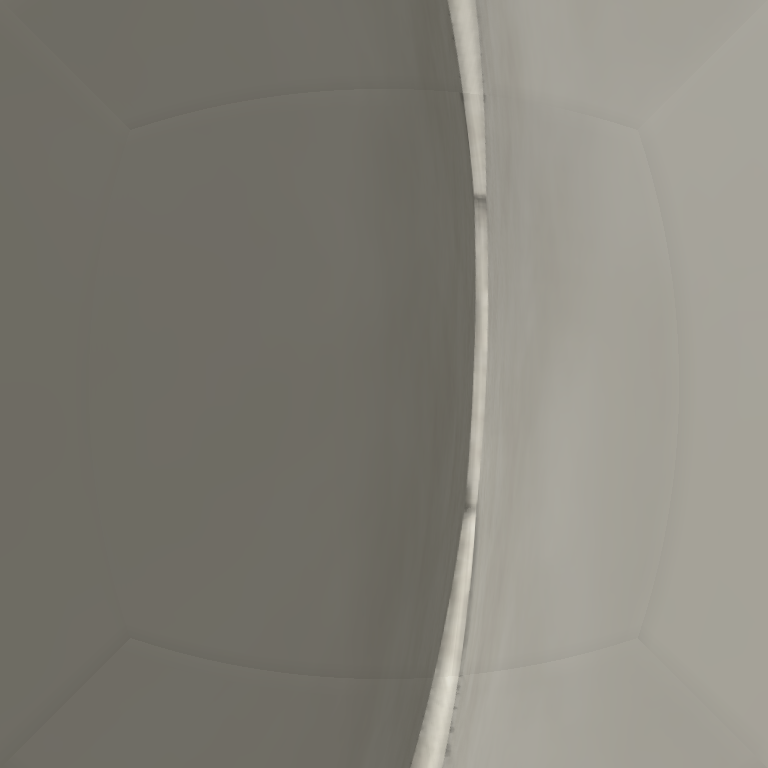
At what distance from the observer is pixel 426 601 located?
0.622 m

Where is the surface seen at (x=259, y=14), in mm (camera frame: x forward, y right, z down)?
(71, -39, -115)

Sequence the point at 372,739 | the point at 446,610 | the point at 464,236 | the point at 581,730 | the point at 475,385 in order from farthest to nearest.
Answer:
1. the point at 475,385
2. the point at 446,610
3. the point at 464,236
4. the point at 372,739
5. the point at 581,730

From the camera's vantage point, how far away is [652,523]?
0.090m

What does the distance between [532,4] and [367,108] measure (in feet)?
0.668

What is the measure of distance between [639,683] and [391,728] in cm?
50.0

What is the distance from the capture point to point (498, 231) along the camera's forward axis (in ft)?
3.831

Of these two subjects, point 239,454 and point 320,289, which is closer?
point 239,454

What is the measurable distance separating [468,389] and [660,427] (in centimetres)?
198.2

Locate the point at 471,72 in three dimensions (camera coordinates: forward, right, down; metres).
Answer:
(1.509, 0.475, -1.692)

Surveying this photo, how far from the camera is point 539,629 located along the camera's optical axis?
204 millimetres

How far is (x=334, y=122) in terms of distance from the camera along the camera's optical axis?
136 millimetres

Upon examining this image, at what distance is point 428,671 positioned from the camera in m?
0.966

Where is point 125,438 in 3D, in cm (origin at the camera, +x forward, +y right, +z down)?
(5.8, -4.8, 1.0)

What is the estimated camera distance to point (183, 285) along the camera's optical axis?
7.1 centimetres

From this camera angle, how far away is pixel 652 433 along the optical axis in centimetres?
9.9

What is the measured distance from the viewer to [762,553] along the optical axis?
39mm

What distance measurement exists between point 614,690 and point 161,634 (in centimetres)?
13.6

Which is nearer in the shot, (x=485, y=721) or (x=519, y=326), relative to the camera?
(x=485, y=721)

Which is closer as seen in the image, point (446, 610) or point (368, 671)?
point (368, 671)

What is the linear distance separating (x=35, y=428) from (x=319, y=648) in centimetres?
16.1

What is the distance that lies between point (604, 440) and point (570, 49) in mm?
214

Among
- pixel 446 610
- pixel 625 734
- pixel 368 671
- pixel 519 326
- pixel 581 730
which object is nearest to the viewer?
pixel 625 734
